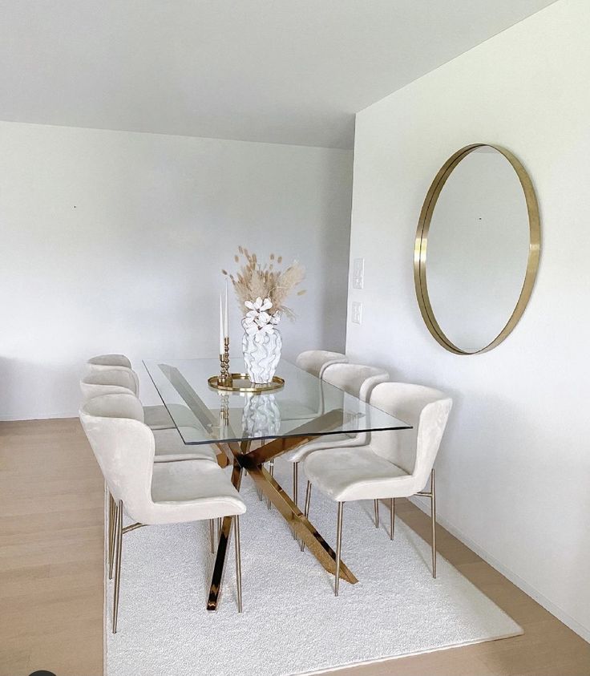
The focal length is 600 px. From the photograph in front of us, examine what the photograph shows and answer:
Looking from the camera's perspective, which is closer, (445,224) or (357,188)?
(445,224)

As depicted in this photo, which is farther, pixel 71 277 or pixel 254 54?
pixel 71 277

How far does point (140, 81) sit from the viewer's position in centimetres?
358

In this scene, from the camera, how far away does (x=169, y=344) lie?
5.44 m

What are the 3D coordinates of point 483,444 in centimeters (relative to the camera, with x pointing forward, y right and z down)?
(293, 92, 52)

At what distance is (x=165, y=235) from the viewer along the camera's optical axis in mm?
5316

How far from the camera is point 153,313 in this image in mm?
5363

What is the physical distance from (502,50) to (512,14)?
197mm

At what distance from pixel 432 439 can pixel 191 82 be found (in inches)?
99.0

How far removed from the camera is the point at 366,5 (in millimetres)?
2459

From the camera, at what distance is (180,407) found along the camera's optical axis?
2732 mm

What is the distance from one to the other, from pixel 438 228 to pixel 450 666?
2087mm

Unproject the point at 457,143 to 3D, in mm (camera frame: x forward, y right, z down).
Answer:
(3076, 835, -1002)

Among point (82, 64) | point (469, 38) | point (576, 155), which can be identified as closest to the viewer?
point (576, 155)

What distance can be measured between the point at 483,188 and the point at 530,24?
2.30 ft

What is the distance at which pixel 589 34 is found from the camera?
2.25m

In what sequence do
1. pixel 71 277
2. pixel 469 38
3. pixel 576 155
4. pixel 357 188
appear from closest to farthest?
pixel 576 155, pixel 469 38, pixel 357 188, pixel 71 277

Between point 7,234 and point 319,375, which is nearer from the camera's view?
point 319,375

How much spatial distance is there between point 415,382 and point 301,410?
1051 millimetres

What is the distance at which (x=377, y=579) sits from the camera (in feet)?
8.85

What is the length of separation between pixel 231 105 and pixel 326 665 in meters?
3.45

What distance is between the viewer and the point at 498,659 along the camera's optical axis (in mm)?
2162

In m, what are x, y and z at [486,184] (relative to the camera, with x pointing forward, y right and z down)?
(2.85, 0.91, -0.73)
